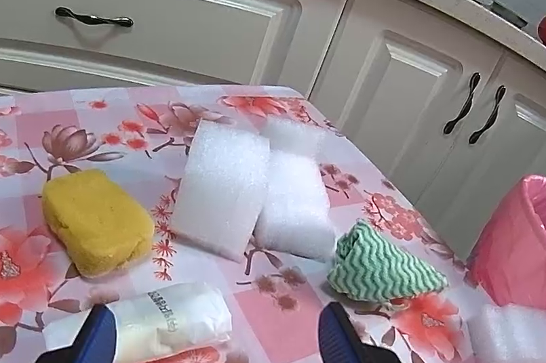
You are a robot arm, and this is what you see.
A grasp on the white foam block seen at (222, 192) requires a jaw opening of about 2 inches.
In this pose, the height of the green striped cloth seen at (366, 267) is 2 inches.
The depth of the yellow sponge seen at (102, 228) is 9 inches.
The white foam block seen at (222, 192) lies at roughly 10 inches from the camera.
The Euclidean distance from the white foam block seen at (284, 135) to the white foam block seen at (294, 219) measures 3 inches.
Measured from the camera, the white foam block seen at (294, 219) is 11 inches away.
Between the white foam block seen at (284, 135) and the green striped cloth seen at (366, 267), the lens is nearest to the green striped cloth.
